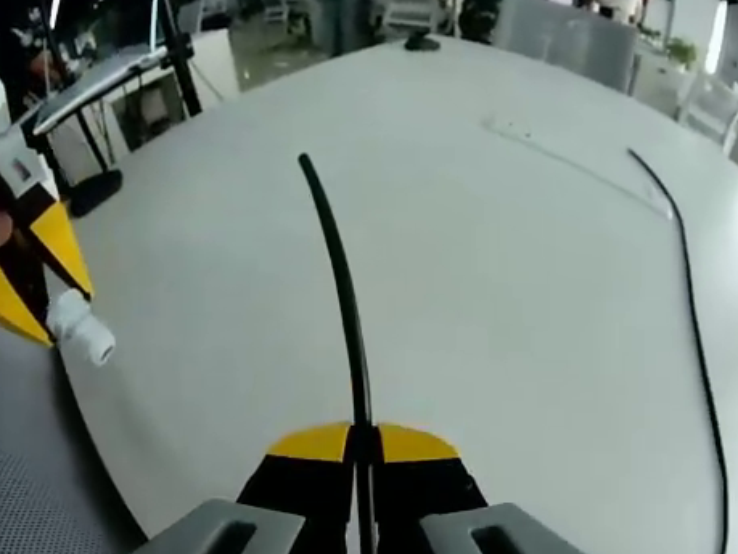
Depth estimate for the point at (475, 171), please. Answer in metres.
roughly 0.363 metres
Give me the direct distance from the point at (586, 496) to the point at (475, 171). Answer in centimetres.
roughly 33.8 centimetres
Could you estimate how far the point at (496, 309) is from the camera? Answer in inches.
roughly 9.7 inches
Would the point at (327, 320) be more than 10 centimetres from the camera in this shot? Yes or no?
yes
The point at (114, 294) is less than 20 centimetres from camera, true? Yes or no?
no
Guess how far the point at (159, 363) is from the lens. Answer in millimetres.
roughly 219 millimetres
